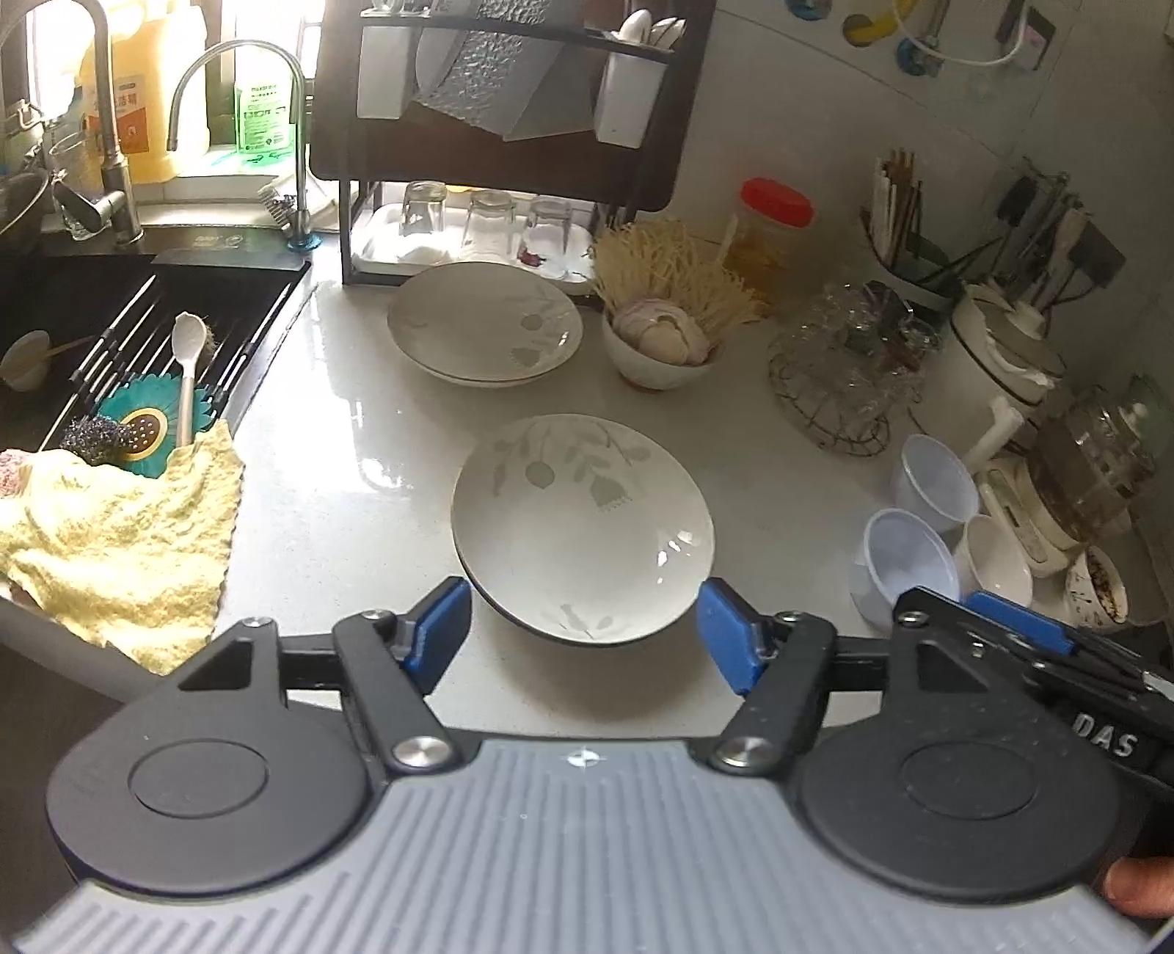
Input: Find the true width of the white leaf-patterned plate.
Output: 18.7 centimeters
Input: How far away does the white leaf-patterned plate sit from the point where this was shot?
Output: 40.5 centimeters
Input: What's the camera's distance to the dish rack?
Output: 49.1 centimeters
